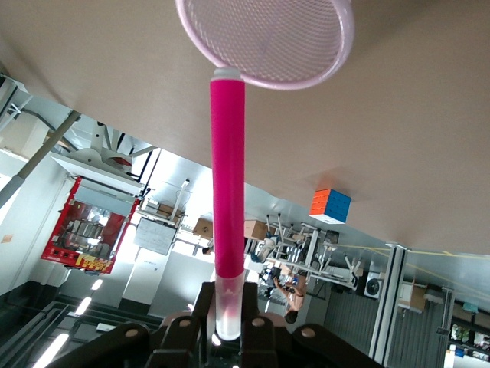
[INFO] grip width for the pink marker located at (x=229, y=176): 1.4 centimeters
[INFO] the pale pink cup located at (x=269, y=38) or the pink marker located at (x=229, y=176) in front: the pink marker
